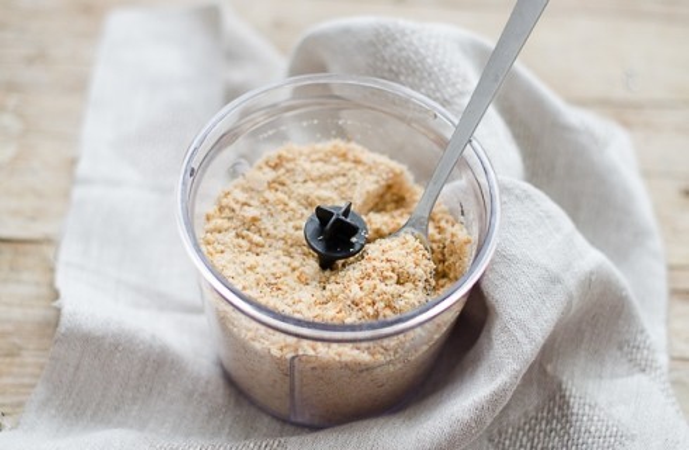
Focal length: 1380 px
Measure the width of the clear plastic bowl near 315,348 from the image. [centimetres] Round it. Looks like 12 centimetres.
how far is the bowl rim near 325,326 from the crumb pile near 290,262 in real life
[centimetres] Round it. ~5 centimetres
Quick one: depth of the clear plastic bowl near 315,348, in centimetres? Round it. About 49 centimetres.
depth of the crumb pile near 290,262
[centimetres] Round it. About 52 centimetres from the camera.
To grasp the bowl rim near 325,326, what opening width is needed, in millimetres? It measures about 113 millimetres.
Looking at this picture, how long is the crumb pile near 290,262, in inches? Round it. It measures roughly 4 inches.
